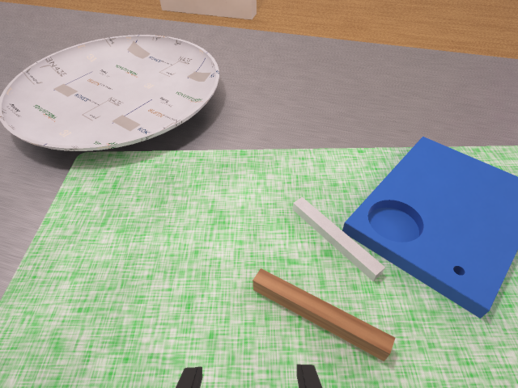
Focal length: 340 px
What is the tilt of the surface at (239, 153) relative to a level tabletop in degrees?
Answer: 4
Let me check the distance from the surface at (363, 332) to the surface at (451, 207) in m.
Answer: 0.151
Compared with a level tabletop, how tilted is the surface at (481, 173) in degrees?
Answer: 0
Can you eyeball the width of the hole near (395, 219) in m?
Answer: 0.047
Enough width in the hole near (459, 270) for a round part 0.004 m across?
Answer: yes
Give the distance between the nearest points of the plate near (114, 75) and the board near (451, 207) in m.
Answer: 0.213
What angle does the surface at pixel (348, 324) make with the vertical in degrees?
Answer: 90
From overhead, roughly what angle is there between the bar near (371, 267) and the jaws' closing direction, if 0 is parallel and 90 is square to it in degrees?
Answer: 53
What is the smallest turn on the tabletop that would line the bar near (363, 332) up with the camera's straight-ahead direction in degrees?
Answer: 58
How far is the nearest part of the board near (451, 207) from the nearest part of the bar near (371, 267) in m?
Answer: 0.006
